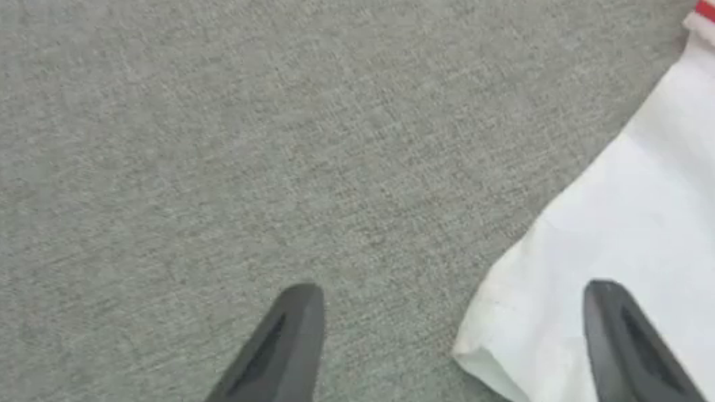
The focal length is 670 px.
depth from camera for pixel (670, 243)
about 142 millimeters
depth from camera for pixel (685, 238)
about 143 millimeters
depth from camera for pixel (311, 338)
about 97 millimeters
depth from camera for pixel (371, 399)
about 134 millimeters
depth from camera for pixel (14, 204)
about 167 millimeters
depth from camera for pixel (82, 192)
about 167 millimeters
